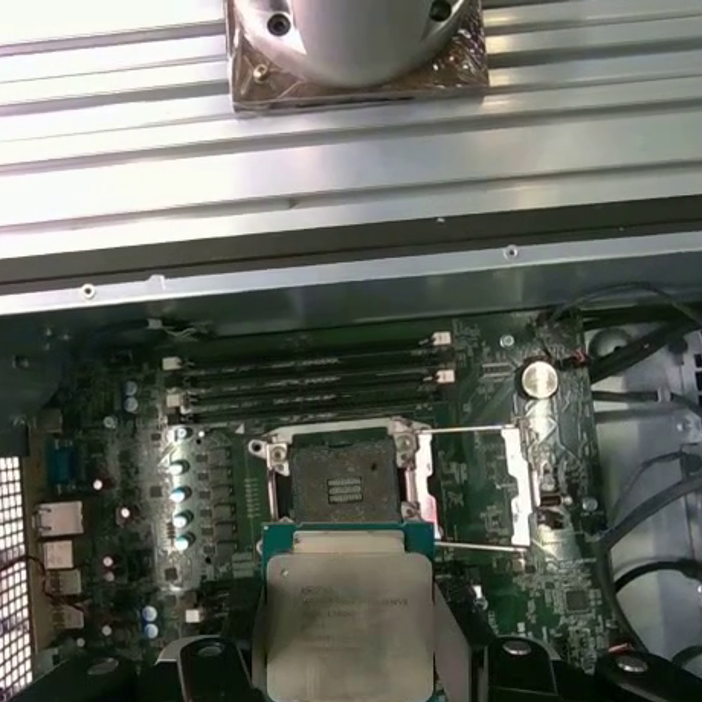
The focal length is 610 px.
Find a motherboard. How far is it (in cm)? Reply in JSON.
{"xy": [185, 441], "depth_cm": 34.1}
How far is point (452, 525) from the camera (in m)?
0.34
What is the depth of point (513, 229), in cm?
19.5
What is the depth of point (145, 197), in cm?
37.7
